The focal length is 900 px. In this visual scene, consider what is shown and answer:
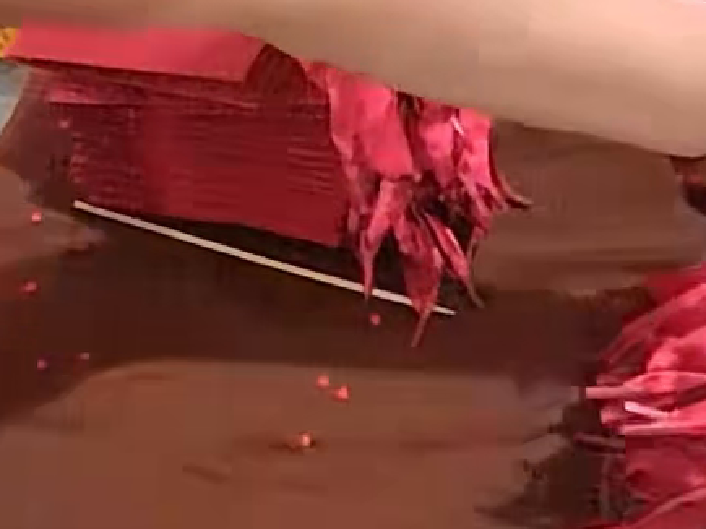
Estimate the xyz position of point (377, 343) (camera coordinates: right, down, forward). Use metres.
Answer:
(0.011, 0.037, 0.420)

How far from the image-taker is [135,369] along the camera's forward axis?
415mm

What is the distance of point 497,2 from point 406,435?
204 millimetres

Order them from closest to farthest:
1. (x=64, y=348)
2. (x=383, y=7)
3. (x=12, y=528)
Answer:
1. (x=383, y=7)
2. (x=12, y=528)
3. (x=64, y=348)

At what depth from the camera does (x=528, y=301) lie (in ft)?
1.403

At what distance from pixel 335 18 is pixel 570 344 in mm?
204

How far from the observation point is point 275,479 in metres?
0.390

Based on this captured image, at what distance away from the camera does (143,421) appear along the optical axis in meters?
0.403

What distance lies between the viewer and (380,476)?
39.1cm

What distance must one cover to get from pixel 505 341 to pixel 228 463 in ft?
0.448

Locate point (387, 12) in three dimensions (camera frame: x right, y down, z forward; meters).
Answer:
(0.010, -0.075, 0.270)

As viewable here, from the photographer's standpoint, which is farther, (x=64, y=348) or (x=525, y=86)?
(x=64, y=348)

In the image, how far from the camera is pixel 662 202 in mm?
458

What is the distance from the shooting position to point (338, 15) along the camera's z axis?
272 millimetres

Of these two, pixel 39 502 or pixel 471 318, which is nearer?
pixel 39 502

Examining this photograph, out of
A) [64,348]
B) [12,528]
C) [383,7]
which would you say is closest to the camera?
[383,7]

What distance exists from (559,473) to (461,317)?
3.24 inches

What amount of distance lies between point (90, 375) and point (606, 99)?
0.845ft

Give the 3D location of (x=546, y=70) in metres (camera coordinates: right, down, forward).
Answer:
(0.060, -0.060, 0.283)

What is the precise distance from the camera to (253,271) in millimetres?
441

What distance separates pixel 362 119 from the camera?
362 mm

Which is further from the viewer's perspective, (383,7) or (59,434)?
(59,434)

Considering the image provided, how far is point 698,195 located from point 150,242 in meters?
0.274
